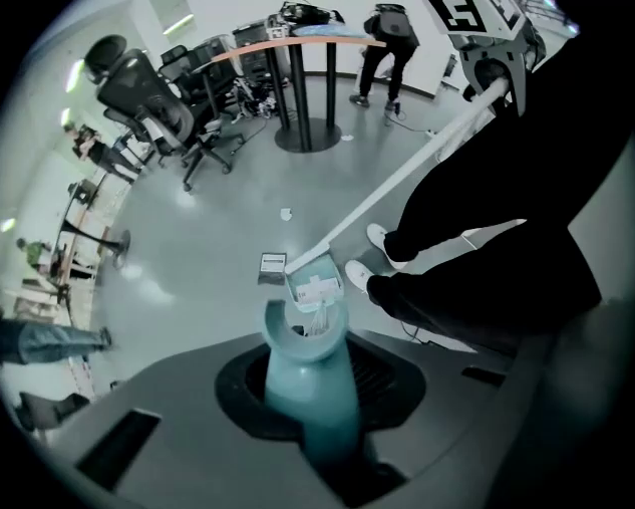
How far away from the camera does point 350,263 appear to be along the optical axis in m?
0.768

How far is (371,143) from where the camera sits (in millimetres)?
1069

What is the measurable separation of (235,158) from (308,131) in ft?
2.219

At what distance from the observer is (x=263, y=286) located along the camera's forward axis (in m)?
0.780

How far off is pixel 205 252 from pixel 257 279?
0.429 meters

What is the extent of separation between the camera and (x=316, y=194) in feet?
3.040

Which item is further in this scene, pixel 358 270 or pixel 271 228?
pixel 271 228

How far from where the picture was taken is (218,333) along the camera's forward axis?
2.340 ft

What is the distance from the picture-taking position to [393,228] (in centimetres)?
83.6

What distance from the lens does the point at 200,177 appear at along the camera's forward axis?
1.058 m

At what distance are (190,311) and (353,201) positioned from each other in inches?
48.83

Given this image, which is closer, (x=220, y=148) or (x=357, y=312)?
(x=357, y=312)

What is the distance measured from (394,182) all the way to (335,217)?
2.027ft

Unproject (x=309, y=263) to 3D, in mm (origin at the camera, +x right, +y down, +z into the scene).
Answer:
(-42, 47, 787)

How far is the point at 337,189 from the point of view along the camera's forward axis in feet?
3.055

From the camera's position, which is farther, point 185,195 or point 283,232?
point 185,195

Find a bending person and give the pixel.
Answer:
(383, 37)

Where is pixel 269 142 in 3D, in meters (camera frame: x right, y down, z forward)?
(-0.425, -0.991, 1.121)
